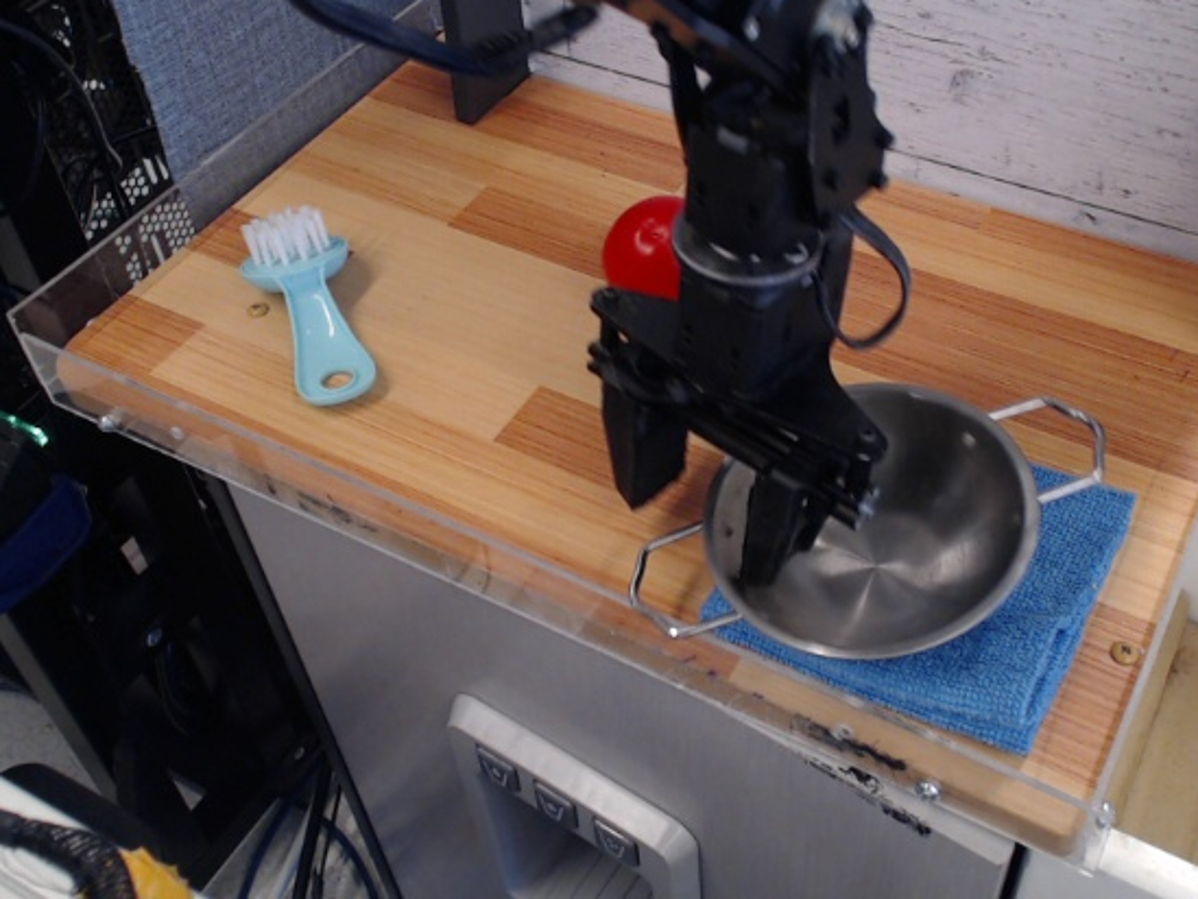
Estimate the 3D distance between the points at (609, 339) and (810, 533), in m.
0.09
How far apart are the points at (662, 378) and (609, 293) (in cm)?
3.0
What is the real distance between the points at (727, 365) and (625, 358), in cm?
4.7
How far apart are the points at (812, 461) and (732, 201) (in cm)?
7.9
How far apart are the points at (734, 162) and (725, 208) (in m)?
0.01
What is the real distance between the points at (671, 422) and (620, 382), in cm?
3.0
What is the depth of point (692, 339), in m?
0.37
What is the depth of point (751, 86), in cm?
33.9
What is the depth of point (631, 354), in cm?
39.6
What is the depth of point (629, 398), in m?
0.39
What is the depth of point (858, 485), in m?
0.36
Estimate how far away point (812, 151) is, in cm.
31.1
